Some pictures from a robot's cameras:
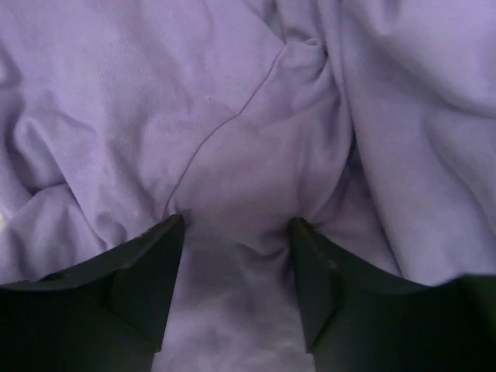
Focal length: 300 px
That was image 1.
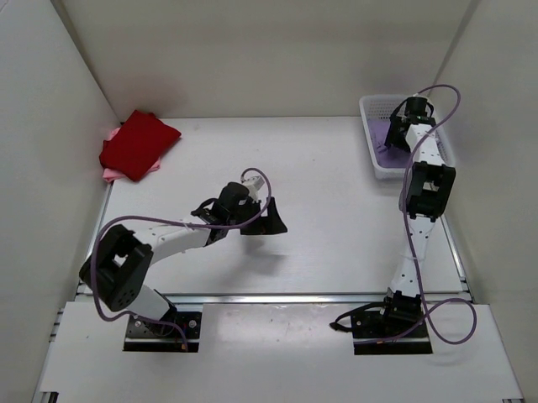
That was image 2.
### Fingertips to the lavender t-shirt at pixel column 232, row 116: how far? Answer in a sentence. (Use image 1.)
Distance from the claw tips to the lavender t-shirt at pixel column 232, row 116 is estimated at 5.2 centimeters.

